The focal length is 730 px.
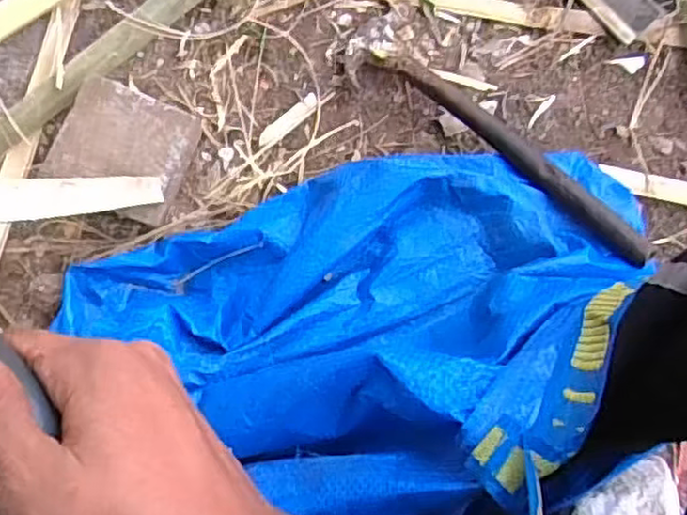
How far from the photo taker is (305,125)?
64.1 centimetres

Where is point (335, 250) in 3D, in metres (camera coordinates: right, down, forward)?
(-0.006, -0.006, 0.559)

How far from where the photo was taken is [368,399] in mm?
422

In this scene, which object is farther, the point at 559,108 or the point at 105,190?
the point at 559,108

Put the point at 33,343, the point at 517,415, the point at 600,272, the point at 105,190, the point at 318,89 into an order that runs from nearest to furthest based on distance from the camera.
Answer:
the point at 33,343 < the point at 517,415 < the point at 105,190 < the point at 600,272 < the point at 318,89

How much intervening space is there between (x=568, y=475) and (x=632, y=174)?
0.264 meters

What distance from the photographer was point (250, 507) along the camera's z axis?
26.0 centimetres

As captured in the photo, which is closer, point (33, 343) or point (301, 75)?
point (33, 343)

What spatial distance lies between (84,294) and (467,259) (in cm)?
31.3

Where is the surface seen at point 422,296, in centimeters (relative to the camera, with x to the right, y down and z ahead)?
(6.0, 2.9, 55.9)

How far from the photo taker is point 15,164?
62.7 centimetres

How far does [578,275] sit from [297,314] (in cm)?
21.0

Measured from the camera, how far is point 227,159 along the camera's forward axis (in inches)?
25.17

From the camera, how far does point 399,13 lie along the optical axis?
643mm

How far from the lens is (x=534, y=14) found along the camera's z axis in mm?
652

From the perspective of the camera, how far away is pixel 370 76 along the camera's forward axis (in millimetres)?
646

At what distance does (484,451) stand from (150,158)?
36.1cm

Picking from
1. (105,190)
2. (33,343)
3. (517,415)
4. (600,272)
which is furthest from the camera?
(600,272)

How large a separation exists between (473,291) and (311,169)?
0.182 m

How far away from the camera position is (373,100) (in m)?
0.646

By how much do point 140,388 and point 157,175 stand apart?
1.191 feet

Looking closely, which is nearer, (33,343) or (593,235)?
(33,343)

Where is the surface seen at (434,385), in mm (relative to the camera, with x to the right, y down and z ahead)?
(48, 67, 389)
